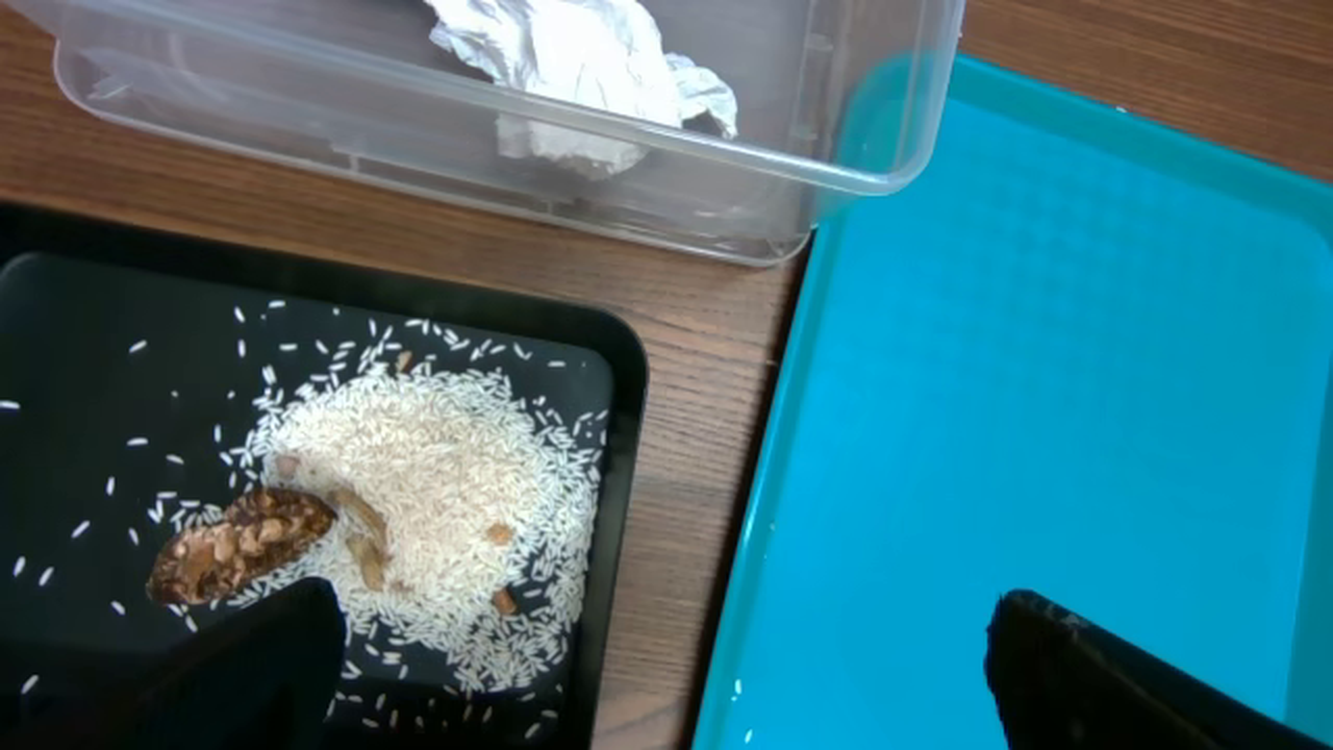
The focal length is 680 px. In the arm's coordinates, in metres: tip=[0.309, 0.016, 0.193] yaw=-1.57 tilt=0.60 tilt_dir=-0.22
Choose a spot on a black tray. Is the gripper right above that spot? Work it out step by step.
Black tray: pixel (109, 284)
Where the gripper would land: (595, 513)
Error right in the image ≈ -0.196 m
Error up in the image ≈ 0.090 m
Image right, in the arm's axes = (cos(yaw), sin(yaw)) = (cos(-1.57), sin(-1.57)) = (0.001, -1.000)
Image up, in the arm's axes = (-sin(yaw), cos(yaw)) = (1.000, 0.001)
Move = error right × image right + error up × image up = -0.196 × (0.001, -1.000) + 0.090 × (1.000, 0.001) = (0.090, 0.196) m
Target = tip + move = (0.309, 0.016) + (0.090, 0.196) = (0.399, 0.212) m
Length of the move = √(0.090² + 0.196²) = 0.216 m
Lined up (within 0.02 m)? 0.216 ≥ 0.02, so no
